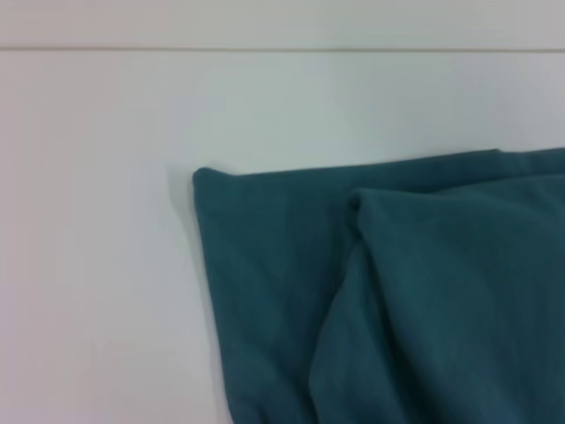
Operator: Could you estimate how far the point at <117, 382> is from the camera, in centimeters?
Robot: 21.3 cm
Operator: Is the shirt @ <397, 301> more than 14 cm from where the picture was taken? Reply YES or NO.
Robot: YES
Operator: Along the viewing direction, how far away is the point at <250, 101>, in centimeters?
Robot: 28.9 cm
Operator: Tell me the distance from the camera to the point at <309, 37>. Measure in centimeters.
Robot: 31.8 cm
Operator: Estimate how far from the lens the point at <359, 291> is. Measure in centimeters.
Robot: 22.3 cm
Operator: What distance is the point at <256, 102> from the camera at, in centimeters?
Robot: 28.9 cm
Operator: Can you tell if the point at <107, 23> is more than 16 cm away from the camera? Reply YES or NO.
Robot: YES
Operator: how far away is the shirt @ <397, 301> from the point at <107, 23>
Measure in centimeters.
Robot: 21.3 cm
